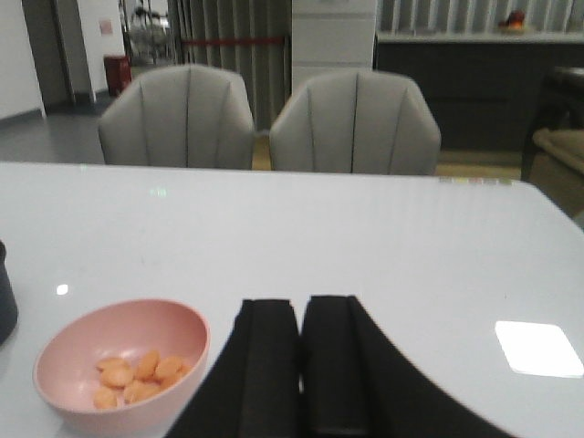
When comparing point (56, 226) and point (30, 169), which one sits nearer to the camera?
point (56, 226)

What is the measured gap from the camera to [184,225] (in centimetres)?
70.3

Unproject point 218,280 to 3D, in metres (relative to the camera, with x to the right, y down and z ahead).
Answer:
(-0.088, 0.090, 0.559)

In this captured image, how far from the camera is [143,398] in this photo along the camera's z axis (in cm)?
36.7

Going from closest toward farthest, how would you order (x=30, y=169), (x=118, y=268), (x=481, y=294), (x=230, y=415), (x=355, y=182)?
(x=230, y=415) → (x=481, y=294) → (x=118, y=268) → (x=355, y=182) → (x=30, y=169)

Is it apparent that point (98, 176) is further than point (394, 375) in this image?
Yes

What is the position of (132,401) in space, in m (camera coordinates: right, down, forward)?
(-0.126, 0.155, 0.365)

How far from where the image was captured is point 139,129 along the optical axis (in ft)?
4.558

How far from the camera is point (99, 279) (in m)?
0.564

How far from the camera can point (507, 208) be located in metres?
0.753

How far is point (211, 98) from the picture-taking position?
137.7cm

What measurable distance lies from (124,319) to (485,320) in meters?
0.371

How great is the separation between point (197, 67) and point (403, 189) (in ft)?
2.911

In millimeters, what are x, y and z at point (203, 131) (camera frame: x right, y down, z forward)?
(-267, -239, 1401)

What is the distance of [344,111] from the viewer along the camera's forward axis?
1.317 m

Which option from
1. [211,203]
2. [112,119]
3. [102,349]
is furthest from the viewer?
[112,119]

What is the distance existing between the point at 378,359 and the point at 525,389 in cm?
39.3

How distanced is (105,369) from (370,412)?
372 millimetres

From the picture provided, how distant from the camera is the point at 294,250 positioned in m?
0.629

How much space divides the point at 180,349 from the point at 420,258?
0.342m

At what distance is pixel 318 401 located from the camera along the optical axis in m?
0.080

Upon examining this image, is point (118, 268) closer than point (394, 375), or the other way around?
point (394, 375)

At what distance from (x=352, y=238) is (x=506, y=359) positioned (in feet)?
0.898
